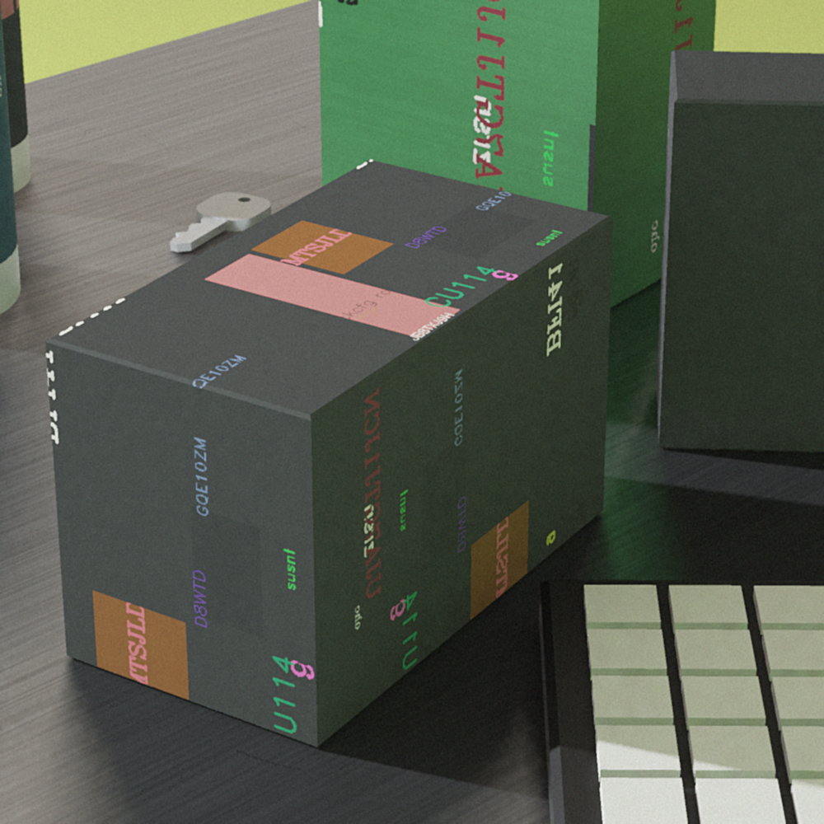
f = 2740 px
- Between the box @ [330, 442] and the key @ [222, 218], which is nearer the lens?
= box
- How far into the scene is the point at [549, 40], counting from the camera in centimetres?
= 75.0
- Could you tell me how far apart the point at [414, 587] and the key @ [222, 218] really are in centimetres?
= 26.0
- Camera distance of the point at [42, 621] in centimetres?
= 63.1
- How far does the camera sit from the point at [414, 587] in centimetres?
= 60.3
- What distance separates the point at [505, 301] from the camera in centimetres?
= 60.6
